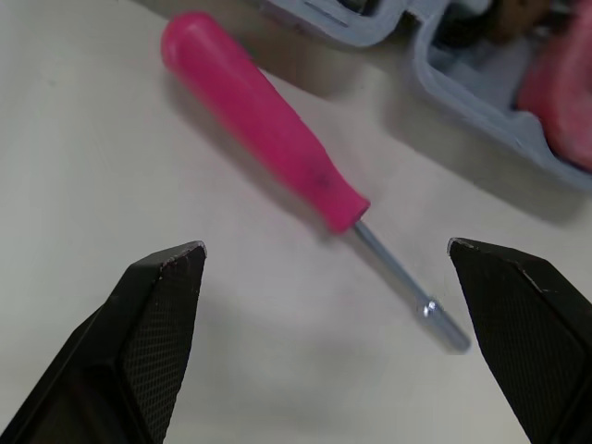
Q1. What does the pink handle at 200,53 measure lengthwise? In millimeters, please.
A1. 83 millimetres

Q2. What distance is the pink handle at 200,53 from the camera at? In millimeters, please.
A2. 104 millimetres

Q3. How far should the jaws open to grab the pink handle at 200,53? In millimeters, please.
A3. 18 millimetres

